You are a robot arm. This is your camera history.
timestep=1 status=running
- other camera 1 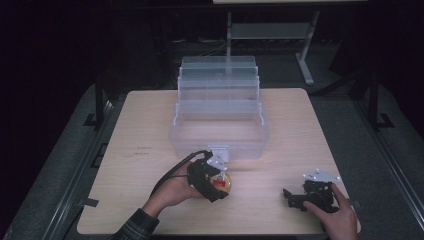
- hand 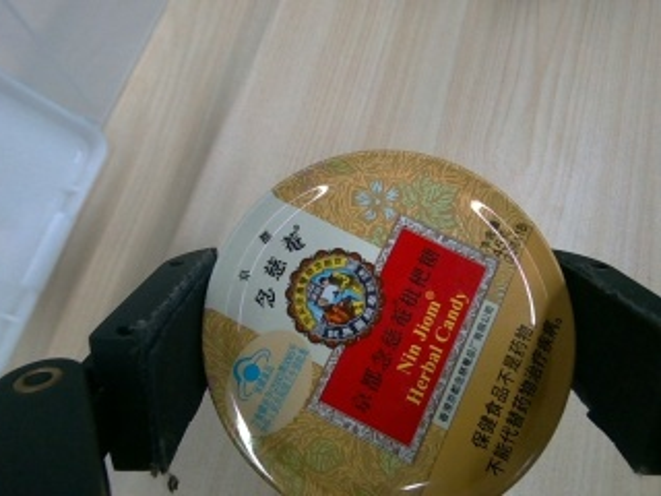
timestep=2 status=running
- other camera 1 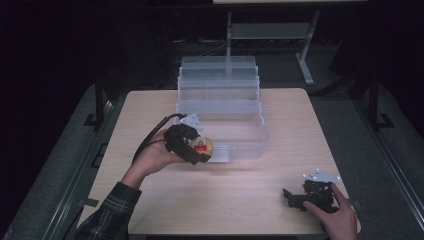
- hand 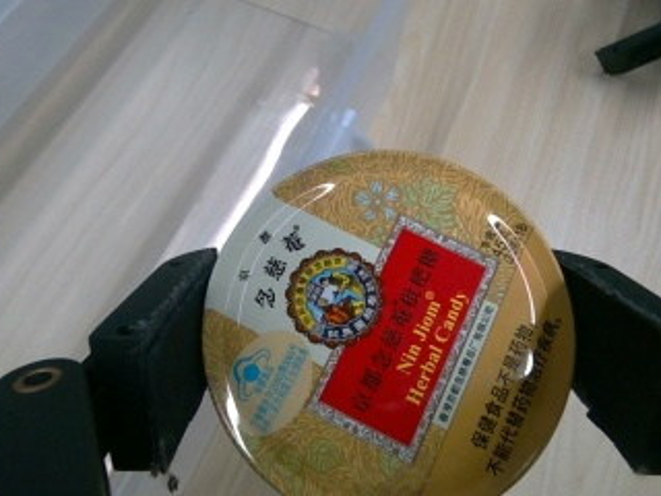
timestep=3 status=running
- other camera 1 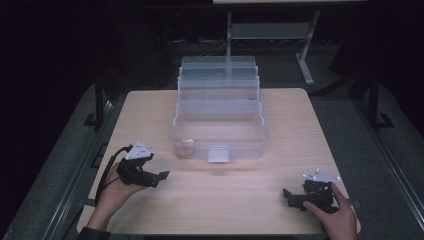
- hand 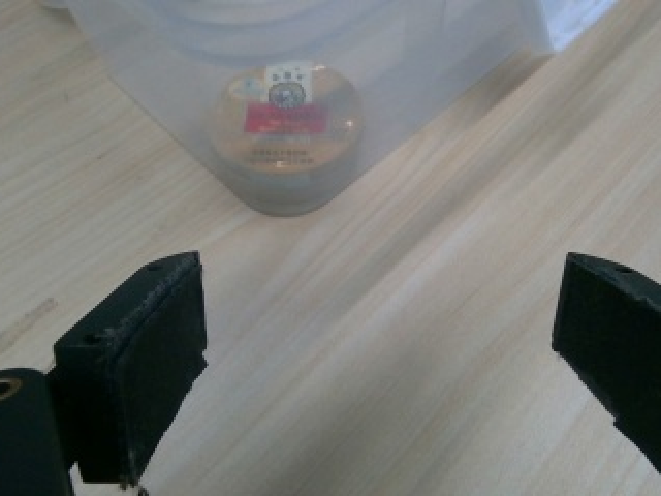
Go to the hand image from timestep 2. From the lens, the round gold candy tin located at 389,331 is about 0.08 metres away.
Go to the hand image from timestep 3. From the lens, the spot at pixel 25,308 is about 0.19 metres away.
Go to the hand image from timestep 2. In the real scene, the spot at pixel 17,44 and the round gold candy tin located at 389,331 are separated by 0.35 metres, point to point.
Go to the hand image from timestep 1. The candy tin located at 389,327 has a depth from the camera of 0.08 metres.
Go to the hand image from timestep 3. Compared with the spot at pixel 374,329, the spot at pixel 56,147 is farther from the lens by 0.05 metres.
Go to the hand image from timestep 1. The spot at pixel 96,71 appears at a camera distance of 0.19 metres.
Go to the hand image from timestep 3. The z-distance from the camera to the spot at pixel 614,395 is 0.08 metres.
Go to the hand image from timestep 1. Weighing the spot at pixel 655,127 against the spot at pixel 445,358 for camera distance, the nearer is the spot at pixel 445,358.
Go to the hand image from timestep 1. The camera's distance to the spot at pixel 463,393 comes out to 0.08 metres.
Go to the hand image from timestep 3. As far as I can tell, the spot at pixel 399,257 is 0.20 metres from the camera.
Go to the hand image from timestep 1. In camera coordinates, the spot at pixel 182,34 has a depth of 0.20 metres.
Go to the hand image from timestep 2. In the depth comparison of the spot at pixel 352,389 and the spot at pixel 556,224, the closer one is the spot at pixel 352,389.
